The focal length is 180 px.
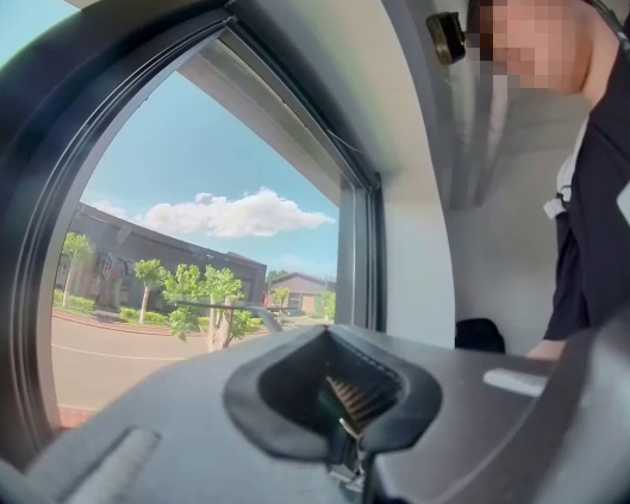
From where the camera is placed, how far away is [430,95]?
1.701 ft

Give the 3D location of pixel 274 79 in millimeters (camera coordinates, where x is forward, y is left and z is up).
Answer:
(313, 97, 406)

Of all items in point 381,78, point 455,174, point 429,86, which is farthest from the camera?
point 455,174

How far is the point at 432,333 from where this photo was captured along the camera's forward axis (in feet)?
1.75

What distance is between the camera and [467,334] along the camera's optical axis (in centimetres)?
85.3

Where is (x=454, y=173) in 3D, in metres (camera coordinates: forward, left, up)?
(0.941, -0.917, 0.501)

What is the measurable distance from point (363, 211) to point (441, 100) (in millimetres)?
620

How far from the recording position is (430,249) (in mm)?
604

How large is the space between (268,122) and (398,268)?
677 mm

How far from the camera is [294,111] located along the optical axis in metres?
0.43

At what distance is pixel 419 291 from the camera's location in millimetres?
593

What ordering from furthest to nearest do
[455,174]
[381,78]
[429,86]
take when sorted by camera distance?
[455,174], [429,86], [381,78]

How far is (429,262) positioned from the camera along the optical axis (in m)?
0.60

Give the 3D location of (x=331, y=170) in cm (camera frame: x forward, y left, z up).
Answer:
(70.4, -7.0, 33.7)

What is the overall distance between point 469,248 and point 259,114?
1.77 m

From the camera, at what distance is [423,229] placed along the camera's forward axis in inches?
24.99

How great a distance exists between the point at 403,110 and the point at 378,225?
1.457ft

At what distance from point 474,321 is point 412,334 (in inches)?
29.26

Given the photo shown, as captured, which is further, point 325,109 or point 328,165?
point 328,165

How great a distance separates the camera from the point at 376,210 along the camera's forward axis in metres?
0.74

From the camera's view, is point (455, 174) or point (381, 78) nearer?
point (381, 78)

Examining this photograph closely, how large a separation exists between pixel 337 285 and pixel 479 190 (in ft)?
4.42

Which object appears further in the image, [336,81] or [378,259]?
[378,259]
